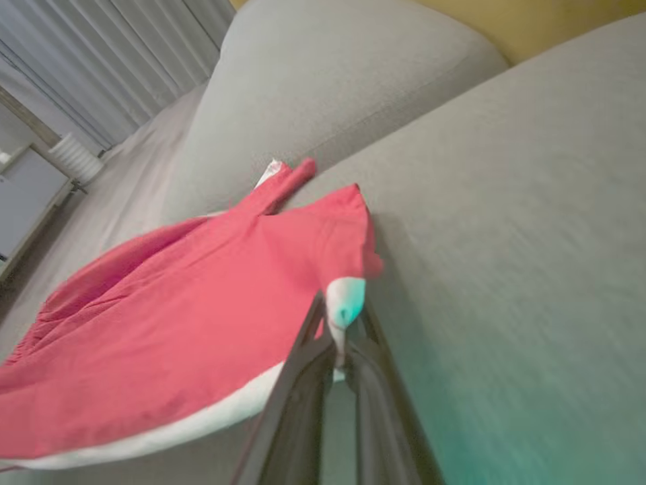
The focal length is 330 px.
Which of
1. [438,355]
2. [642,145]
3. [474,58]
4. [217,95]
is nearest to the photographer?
[438,355]

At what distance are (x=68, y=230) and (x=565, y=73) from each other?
2834 millimetres

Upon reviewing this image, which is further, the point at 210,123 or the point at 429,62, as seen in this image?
the point at 210,123

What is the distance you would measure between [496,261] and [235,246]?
0.171 meters

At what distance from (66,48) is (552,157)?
406.8 centimetres

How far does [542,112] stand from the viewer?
0.207 metres

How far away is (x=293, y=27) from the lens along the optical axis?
2.686 feet

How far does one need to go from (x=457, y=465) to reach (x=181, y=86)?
12.627 ft

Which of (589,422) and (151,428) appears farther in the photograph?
(151,428)

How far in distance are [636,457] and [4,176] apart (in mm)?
3028

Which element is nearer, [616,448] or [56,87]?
[616,448]

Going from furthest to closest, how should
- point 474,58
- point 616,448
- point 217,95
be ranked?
point 217,95 > point 474,58 > point 616,448

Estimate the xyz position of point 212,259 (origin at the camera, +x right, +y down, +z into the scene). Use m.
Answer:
(-0.081, 0.012, 0.247)

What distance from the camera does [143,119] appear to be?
347.8cm

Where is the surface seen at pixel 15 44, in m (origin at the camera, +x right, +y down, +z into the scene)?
(-2.664, -1.712, 2.951)

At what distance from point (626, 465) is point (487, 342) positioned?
0.180 feet

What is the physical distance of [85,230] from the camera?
2089mm

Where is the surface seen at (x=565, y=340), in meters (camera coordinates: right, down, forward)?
(0.090, 0.036, 0.115)

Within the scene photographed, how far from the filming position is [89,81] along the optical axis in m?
3.217

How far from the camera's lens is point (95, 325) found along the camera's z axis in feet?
0.774

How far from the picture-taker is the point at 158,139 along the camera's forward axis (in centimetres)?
263.8

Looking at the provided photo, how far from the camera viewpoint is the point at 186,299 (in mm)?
221

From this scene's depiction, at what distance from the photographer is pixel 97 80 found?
10.558 feet
